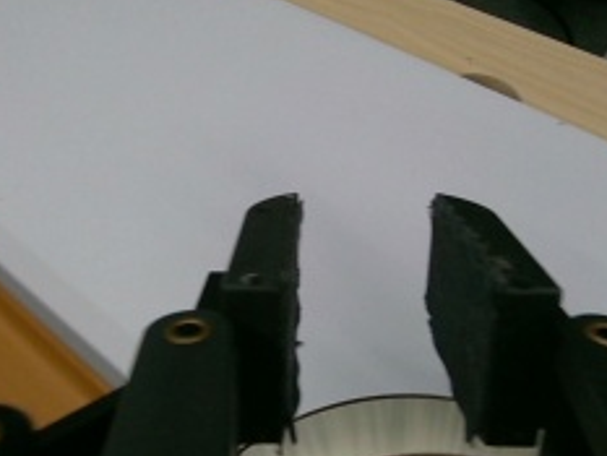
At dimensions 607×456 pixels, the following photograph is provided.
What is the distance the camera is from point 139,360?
0.07m

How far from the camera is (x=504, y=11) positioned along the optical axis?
4.805ft

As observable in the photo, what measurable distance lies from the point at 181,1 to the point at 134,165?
144 mm

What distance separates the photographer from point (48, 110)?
1.017 ft

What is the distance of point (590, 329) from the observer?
69 mm

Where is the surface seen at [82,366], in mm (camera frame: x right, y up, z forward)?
(-81, -50, 211)

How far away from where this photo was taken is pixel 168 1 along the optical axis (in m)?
0.37

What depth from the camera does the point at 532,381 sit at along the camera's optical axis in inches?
2.90

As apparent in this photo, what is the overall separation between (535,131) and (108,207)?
21.8 centimetres

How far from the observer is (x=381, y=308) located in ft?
0.77

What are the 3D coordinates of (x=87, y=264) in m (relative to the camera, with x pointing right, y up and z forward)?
(-0.096, -0.016, 0.252)

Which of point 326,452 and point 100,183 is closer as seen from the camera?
point 326,452

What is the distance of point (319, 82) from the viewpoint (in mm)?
317

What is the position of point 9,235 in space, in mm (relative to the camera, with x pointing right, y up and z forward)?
(-136, -3, 262)

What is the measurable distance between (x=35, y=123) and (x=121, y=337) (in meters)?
0.14

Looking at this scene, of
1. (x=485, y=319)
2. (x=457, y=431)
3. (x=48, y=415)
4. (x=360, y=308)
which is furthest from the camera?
(x=360, y=308)

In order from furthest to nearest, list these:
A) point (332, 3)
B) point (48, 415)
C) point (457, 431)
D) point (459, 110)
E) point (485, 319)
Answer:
point (332, 3), point (459, 110), point (48, 415), point (457, 431), point (485, 319)

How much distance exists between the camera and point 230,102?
0.31 meters

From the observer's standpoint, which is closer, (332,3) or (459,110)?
(459,110)

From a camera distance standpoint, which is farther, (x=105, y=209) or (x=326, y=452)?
(x=105, y=209)

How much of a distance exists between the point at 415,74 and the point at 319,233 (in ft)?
0.40

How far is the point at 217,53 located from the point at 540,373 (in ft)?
0.98

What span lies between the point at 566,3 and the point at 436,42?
135.9cm
